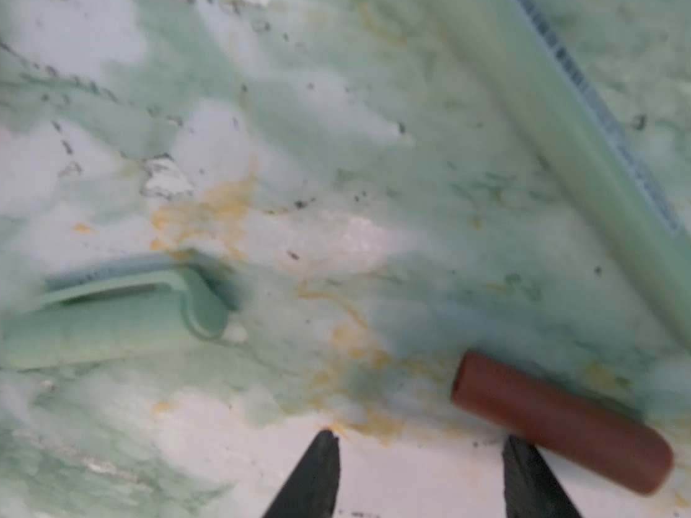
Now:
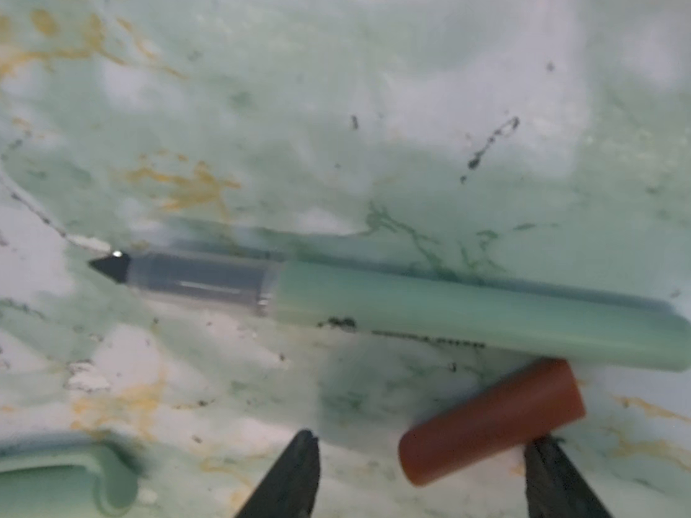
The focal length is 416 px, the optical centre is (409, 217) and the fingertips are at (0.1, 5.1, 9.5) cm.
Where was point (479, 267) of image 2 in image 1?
out of view
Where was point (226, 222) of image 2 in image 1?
out of view
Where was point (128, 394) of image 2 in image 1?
[213, 197]
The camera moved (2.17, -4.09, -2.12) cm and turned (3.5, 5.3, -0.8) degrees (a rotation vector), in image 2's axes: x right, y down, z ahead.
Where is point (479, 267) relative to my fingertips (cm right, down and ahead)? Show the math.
Same point in image 1: out of view, so can't triangulate
Depth by eye ≈ 8.4 cm
Right of the camera = (x - centre x) × depth / focal length = (479 - 409) × 8.4 / 416 = 1.4 cm
Down from the camera = (y - centre y) × depth / focal length = (267 - 217) × 8.4 / 416 = 1.0 cm
From the fingertips = (right, down, depth) - fingertips = (1.4, 1.0, 8.4) - (0.1, 5.1, 9.5) = (1.3, -4.1, -1.1) cm
Is that point where the fingertips would close? no
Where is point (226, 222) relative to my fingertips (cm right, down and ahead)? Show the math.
Same point in image 1: out of view, so can't triangulate
Depth by eye ≈ 8.8 cm
Right of the camera = (x - centre x) × depth / focal length = (226 - 409) × 8.8 / 416 = -3.9 cm
Down from the camera = (y - centre y) × depth / focal length = (222 - 217) × 8.8 / 416 = 0.1 cm
From the fingertips = (right, down, depth) - fingertips = (-3.9, 0.1, 8.8) - (0.1, 5.1, 9.5) = (-4.0, -5.0, -0.7) cm
Is that point where the fingertips would close? no
